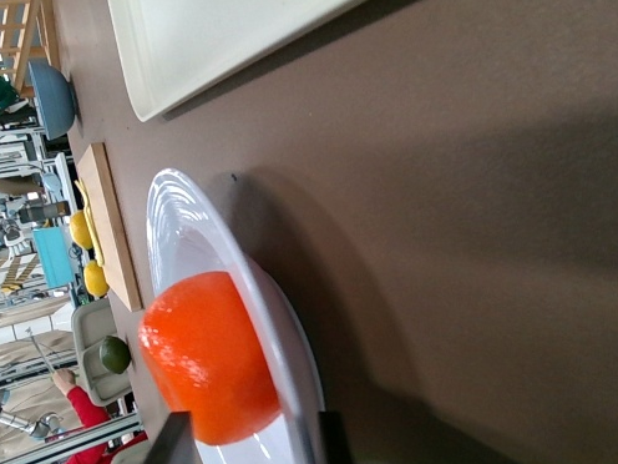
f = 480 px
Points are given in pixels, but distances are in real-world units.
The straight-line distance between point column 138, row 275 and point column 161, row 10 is 42.3 cm.
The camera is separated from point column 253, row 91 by 20.9 cm.
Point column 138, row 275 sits 63.3 cm from the camera.
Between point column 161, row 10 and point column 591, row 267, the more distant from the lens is point column 161, row 10.
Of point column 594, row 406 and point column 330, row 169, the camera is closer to point column 594, row 406.
